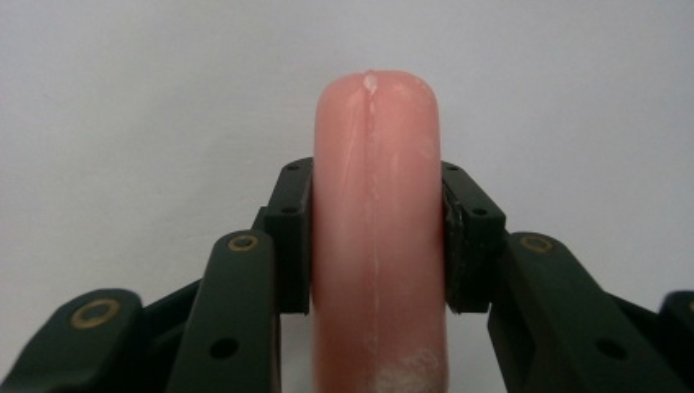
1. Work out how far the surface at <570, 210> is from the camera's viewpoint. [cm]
I'd say 14.1 centimetres.
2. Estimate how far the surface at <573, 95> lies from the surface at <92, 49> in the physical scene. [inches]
Estimated: 7.7 inches.
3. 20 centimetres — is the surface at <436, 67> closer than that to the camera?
yes
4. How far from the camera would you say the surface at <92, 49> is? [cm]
Close to 13.7 centimetres.
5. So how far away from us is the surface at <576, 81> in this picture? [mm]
Maybe 150 millimetres.
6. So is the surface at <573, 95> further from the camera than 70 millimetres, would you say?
yes
